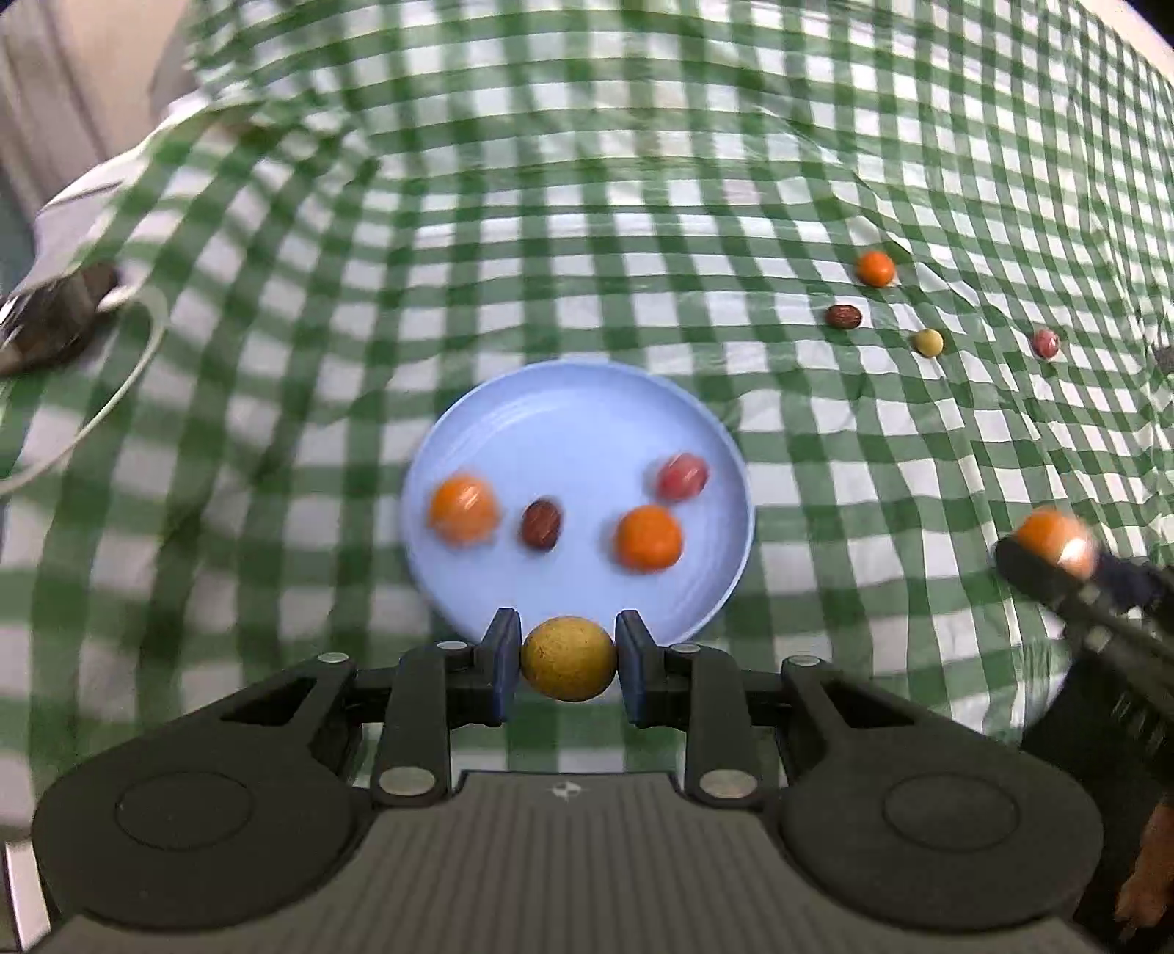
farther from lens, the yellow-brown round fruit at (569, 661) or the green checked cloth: green checked cloth
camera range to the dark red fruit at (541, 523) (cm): 29.9
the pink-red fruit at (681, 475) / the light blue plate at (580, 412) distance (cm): 8.2
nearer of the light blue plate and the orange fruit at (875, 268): light blue plate
